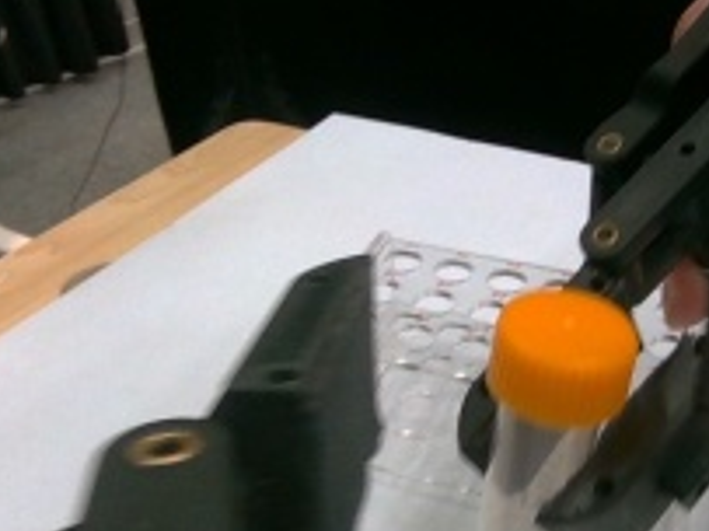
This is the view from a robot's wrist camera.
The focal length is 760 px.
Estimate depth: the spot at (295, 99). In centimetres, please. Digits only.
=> 159.3
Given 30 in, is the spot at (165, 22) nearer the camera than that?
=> No.
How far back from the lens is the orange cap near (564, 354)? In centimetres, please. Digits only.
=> 10.1
